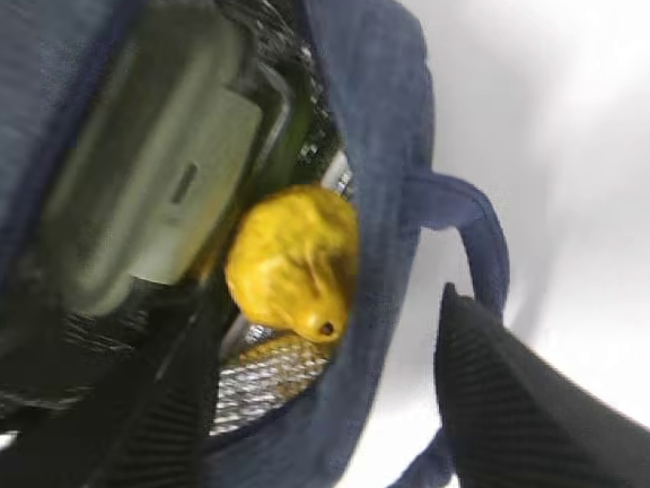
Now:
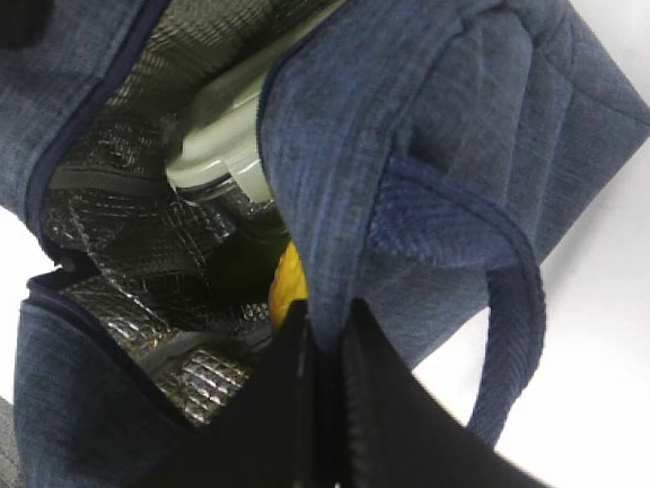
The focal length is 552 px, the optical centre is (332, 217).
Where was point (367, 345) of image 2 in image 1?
on the gripper
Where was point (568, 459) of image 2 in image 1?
out of view
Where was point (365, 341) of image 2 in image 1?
on the gripper
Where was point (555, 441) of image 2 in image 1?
out of view
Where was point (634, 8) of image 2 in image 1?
out of view
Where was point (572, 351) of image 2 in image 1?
out of view
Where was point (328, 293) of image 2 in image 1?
moved
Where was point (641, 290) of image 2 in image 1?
out of view
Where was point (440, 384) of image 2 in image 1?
out of view
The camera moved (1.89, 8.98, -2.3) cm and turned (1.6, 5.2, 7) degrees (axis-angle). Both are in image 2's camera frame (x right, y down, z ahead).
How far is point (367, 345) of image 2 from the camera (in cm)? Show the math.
Same point in image 1: it moves with the camera, so can't triangulate
Estimated depth ~ 9.5 cm
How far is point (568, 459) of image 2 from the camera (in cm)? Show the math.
Same point in image 1: out of view, so can't triangulate
Estimated depth ~ 25.0 cm
